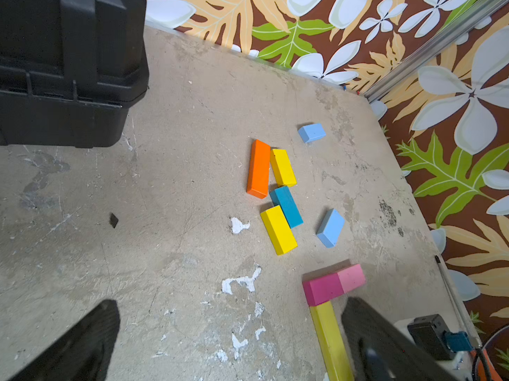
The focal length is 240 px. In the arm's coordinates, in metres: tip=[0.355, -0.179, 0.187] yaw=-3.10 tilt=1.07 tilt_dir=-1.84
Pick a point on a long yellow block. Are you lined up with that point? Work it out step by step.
Long yellow block: at (282, 169)
Where the gripper would land if lowered straight down: (149, 320)
Gap right in the image: about 0.171 m
Gap up in the image: about 0.200 m
Image right, in the arm's axes = (cos(yaw), sin(yaw)) = (cos(-3.10), sin(-3.10)) = (-0.999, -0.042)
Image up, in the arm's axes = (-sin(yaw), cos(yaw)) = (0.042, -0.999)
Move = gap right * image right + gap up * image up = 0.171 * (-0.999, -0.042) + 0.200 * (0.042, -0.999) = (-0.162, -0.207) m
Target = tip + move = (0.355, -0.179) + (-0.162, -0.207) = (0.193, -0.386) m
Distance to move = sqrt((-0.162)^2 + (-0.207)^2) = 0.263 m
Lined up (within 0.02 m)? 0.263 >= 0.02, so no
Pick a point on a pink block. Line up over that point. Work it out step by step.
Pink block: at (324, 288)
Where the gripper would land if lowered straight down: (149, 320)
Gap right in the image: about 0.228 m
Gap up in the image: about 0.037 m
Image right, in the arm's axes = (cos(yaw), sin(yaw)) = (cos(-3.10), sin(-3.10)) = (-0.999, -0.042)
Image up, in the arm's axes = (-sin(yaw), cos(yaw)) = (0.042, -0.999)
Move = gap right * image right + gap up * image up = 0.228 * (-0.999, -0.042) + 0.037 * (0.042, -0.999) = (-0.226, -0.047) m
Target = tip + move = (0.355, -0.179) + (-0.226, -0.047) = (0.129, -0.226) m
Distance to move = sqrt((-0.226)^2 + (-0.047)^2) = 0.231 m
Lined up already (within 0.02 m)? 0.231 >= 0.02, so no
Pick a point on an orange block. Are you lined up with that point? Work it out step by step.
Orange block: at (259, 165)
Where the gripper would land if lowered straight down: (149, 320)
Gap right in the image: about 0.126 m
Gap up in the image: about 0.196 m
Image right, in the arm's axes = (cos(yaw), sin(yaw)) = (cos(-3.10), sin(-3.10)) = (-0.999, -0.042)
Image up, in the arm's axes = (-sin(yaw), cos(yaw)) = (0.042, -0.999)
Move = gap right * image right + gap up * image up = 0.126 * (-0.999, -0.042) + 0.196 * (0.042, -0.999) = (-0.118, -0.201) m
Target = tip + move = (0.355, -0.179) + (-0.118, -0.201) = (0.237, -0.380) m
Distance to move = sqrt((-0.118)^2 + (-0.201)^2) = 0.233 m
Lined up (within 0.02 m)? 0.233 >= 0.02, so no
